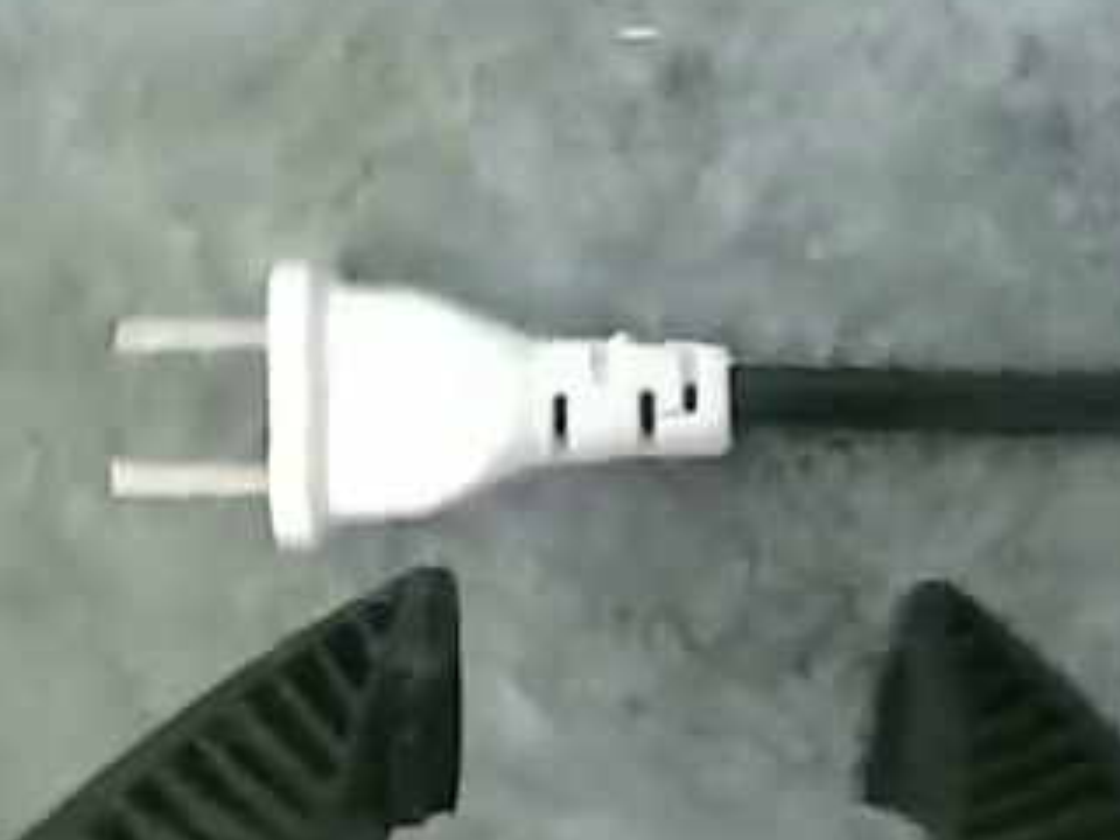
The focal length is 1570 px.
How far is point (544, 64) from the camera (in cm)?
14.1
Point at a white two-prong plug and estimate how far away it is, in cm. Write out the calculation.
Location: (407, 397)
Endpoints: (421, 292), (421, 516)
Size in the image = 516 - 292 = 224 px
Actual size: about 1.9 cm
Distance = focal length * actual size / size in the image = 1570 * 1.9 / 224 = 13.3 cm
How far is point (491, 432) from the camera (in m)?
0.133
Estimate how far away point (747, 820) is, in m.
0.143
